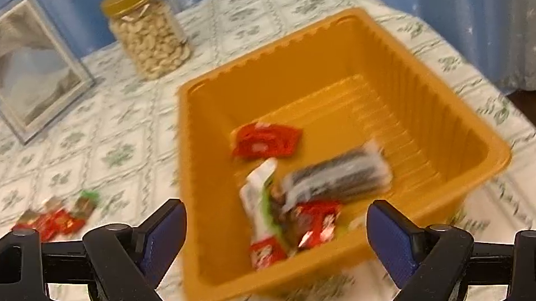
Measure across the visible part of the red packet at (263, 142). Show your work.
Real span ≈ 6.3 cm
Endpoints: (233, 142), (300, 142)
Span in pixels = 300 - 233 = 67 px
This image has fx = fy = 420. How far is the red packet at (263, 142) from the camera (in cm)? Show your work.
Depth = focal length × real span / span in pixels = 420 × 6.3 / 67 = 39.5 cm
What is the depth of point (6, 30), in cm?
59.6
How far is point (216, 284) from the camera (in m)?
0.246
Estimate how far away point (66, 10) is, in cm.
87.2
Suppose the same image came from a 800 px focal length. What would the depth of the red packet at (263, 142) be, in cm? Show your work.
Depth = focal length × real span / span in pixels = 800 × 6.3 / 67 = 75.2 cm
